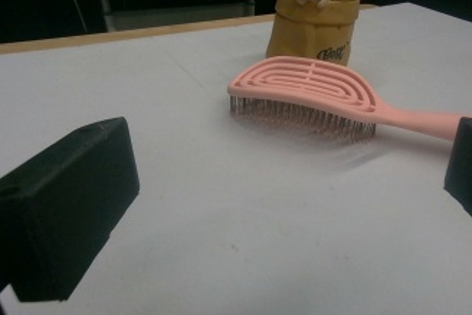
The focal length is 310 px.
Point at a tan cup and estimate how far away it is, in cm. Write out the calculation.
Pixel: (311, 29)
Endpoints: (276, 19), (353, 28)
Span in the image = sqrt((353 - 276)^2 + (28 - 19)^2) = 78 px
Real span: about 7.2 cm
Depth = focal length * real span / span in the image = 310 * 7.2 / 78 = 28.6 cm
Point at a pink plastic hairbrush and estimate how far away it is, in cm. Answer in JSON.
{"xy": [308, 92], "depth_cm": 23.0}
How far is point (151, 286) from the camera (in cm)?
13.7
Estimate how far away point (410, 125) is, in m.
0.23
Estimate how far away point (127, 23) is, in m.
1.53
